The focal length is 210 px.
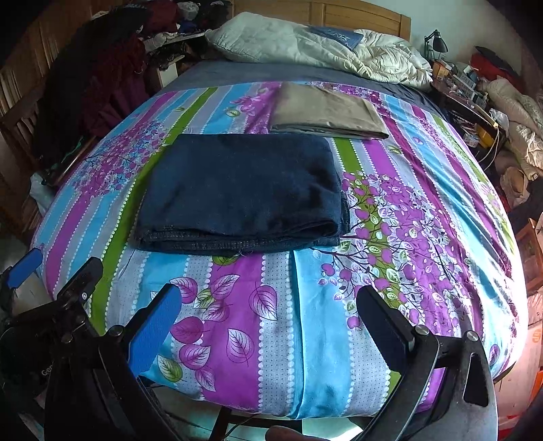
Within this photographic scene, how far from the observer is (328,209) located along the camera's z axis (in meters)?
0.260

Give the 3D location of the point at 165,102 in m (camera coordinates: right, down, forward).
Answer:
(-0.405, -0.474, 0.618)

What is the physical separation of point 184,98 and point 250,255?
0.678m

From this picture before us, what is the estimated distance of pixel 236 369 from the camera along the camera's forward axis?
8.05 inches

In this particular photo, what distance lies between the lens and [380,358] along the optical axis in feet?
0.664

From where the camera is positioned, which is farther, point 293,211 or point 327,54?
point 327,54

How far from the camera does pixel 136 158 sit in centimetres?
42.3

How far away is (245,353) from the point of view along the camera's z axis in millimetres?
217

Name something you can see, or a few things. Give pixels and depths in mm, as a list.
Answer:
- striped floral bedspread (407,237): 305 mm

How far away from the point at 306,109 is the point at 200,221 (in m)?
0.422

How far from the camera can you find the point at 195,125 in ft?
1.641

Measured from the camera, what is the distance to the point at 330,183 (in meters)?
0.306

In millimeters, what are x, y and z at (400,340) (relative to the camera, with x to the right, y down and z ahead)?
(50, 44, 60)

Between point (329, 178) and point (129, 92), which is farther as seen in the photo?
point (129, 92)

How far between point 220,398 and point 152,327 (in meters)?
0.198

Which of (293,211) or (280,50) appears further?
(280,50)

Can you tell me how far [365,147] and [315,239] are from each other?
12.26 inches

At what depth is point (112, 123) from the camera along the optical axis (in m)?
0.741
